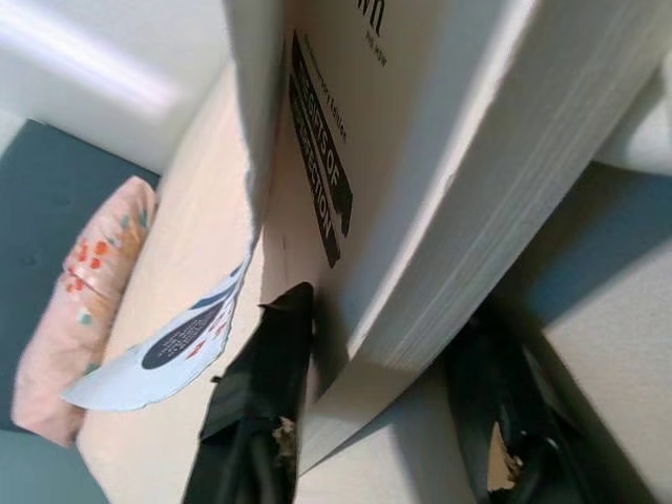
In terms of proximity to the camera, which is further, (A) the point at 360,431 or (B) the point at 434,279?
(A) the point at 360,431

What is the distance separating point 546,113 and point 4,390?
124.9 centimetres

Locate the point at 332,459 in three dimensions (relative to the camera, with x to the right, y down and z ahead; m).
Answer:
(-0.001, 0.057, 0.114)

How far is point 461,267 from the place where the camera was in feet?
0.211

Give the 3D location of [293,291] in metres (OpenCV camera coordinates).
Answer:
(-0.009, 0.010, 0.093)

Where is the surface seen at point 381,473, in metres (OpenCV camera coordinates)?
(0.011, 0.053, 0.100)

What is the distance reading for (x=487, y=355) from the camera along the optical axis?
2.75 inches

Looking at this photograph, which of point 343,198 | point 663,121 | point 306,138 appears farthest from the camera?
point 306,138

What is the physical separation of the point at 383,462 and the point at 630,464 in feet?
0.171

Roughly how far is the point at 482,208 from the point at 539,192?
0.034ft

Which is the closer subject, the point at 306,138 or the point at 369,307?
the point at 369,307

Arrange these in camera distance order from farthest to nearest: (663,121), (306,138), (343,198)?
(306,138)
(343,198)
(663,121)

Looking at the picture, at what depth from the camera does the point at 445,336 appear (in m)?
0.073

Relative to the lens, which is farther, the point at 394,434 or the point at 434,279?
the point at 394,434

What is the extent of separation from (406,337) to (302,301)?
0.079 ft

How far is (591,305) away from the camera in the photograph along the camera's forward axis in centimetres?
7.4

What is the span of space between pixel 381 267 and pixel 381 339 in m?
0.013

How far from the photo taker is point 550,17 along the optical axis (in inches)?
2.12

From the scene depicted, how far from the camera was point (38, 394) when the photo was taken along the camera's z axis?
89.5 centimetres

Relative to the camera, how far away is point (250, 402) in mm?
66

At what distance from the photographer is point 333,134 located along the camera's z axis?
100 millimetres

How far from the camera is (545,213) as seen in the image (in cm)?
6.3

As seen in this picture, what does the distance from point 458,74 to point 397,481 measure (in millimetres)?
86
